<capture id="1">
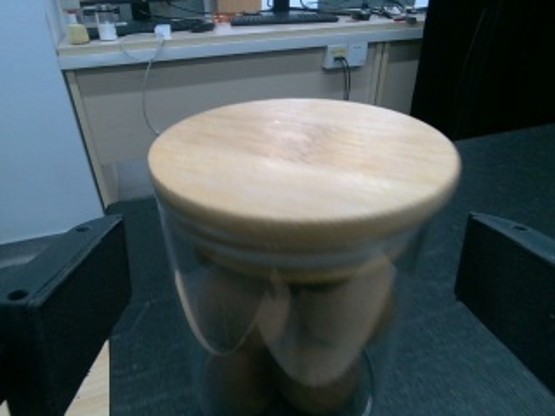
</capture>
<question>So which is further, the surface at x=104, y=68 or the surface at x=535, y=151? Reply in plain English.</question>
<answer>Looking at the surface at x=104, y=68 and the surface at x=535, y=151, the one further back is the surface at x=104, y=68.</answer>
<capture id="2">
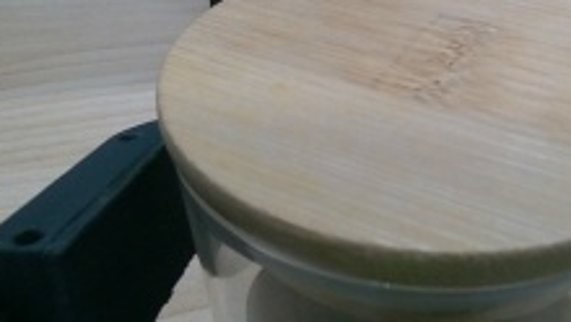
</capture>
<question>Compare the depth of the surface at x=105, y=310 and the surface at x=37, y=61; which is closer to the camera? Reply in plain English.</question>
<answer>When the surface at x=105, y=310 and the surface at x=37, y=61 are compared by distance to the camera, the closer is the surface at x=105, y=310.</answer>
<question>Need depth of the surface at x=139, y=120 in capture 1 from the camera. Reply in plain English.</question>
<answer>The distance between the lens and the surface at x=139, y=120 in capture 1 is 1.33 m.</answer>
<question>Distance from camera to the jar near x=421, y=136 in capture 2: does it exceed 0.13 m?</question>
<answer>no</answer>
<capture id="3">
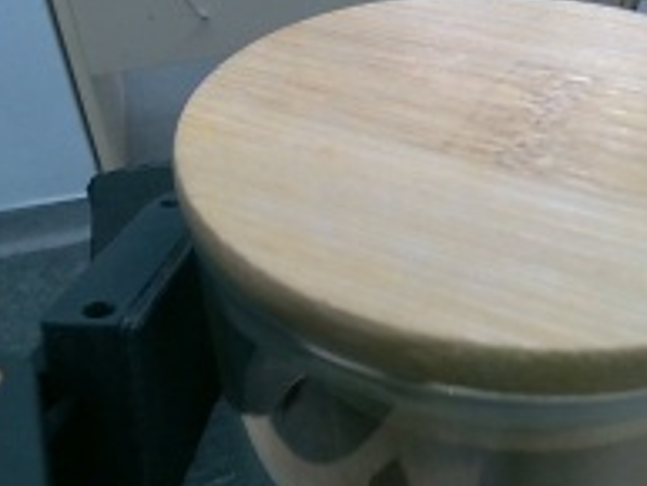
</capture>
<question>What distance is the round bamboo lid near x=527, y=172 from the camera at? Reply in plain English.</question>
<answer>Relative to the camera, the round bamboo lid near x=527, y=172 sits at a depth of 0.07 m.</answer>
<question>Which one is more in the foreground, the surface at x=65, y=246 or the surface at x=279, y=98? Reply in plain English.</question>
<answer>In the depth comparison of the surface at x=65, y=246 and the surface at x=279, y=98, the closer one is the surface at x=279, y=98.</answer>
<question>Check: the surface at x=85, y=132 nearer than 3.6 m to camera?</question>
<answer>yes</answer>
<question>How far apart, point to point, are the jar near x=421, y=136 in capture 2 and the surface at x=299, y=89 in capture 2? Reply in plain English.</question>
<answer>In the real scene, the jar near x=421, y=136 in capture 2 and the surface at x=299, y=89 in capture 2 are separated by 0.02 m, point to point.</answer>
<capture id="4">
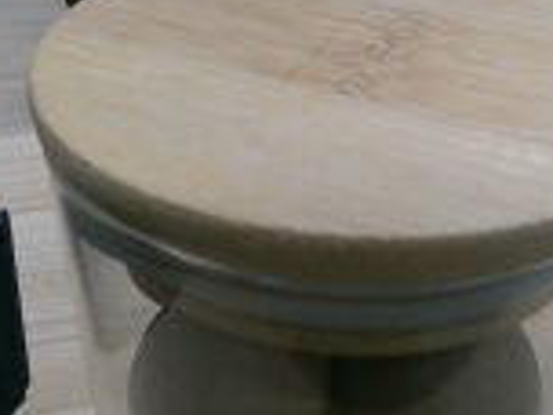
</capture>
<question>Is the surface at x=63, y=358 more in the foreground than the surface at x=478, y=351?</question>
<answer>no</answer>
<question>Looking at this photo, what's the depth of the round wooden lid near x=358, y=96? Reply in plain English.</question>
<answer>The round wooden lid near x=358, y=96 sits 0.08 m from the camera.</answer>
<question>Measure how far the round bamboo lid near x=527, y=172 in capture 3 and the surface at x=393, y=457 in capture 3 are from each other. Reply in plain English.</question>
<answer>The round bamboo lid near x=527, y=172 in capture 3 and the surface at x=393, y=457 in capture 3 sit about 0.03 m from each other.</answer>
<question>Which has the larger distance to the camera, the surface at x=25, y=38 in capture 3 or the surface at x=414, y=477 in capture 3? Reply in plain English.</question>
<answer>Looking at the surface at x=25, y=38 in capture 3 and the surface at x=414, y=477 in capture 3, the one further back is the surface at x=25, y=38 in capture 3.</answer>
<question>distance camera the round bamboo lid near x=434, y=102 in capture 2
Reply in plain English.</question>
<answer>From the lens, the round bamboo lid near x=434, y=102 in capture 2 is about 0.07 m away.</answer>
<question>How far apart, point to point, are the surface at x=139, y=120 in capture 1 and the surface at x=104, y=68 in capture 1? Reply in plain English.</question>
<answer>The real-world distance between the surface at x=139, y=120 in capture 1 and the surface at x=104, y=68 in capture 1 is approximately 0.21 m.</answer>
